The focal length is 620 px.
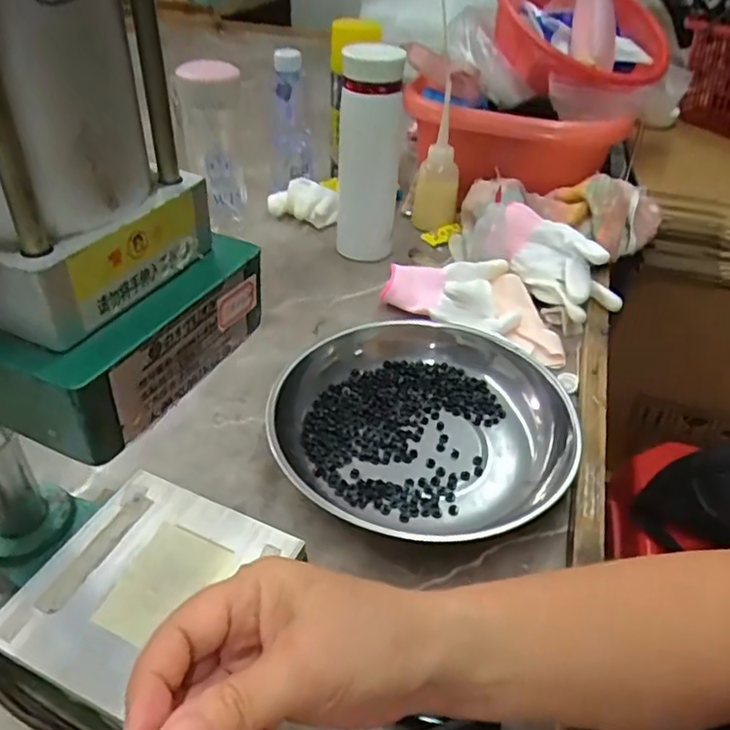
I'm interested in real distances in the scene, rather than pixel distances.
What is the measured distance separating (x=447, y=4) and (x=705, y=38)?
47.2 centimetres

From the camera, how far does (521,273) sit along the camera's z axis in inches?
24.98

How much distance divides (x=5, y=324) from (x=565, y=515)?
0.369m

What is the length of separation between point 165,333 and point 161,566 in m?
0.195

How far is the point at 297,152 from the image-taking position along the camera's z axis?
0.808 meters

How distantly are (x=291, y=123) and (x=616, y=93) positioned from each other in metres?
0.387

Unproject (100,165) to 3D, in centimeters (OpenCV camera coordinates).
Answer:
(-7.5, -5.6, 17.6)

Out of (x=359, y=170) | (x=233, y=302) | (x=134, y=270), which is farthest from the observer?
(x=359, y=170)

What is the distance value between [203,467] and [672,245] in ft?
1.751

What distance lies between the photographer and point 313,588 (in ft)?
0.778

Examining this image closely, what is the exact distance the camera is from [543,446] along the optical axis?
1.400 ft

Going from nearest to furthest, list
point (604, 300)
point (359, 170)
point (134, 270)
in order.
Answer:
point (134, 270), point (604, 300), point (359, 170)

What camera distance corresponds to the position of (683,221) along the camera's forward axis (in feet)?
2.180

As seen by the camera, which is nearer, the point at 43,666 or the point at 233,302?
the point at 233,302

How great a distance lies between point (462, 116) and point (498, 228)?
14.6 cm

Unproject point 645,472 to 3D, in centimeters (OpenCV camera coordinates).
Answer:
(33.7, 12.9, 74.5)

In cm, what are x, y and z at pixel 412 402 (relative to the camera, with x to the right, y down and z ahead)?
(4.0, 3.1, 52.2)

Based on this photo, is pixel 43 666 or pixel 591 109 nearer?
pixel 43 666

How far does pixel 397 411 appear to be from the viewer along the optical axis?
513 mm

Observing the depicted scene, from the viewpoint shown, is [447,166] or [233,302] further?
[447,166]

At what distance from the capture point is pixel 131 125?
187 millimetres

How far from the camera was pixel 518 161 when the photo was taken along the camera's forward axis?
2.308ft

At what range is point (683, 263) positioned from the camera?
2.197 feet
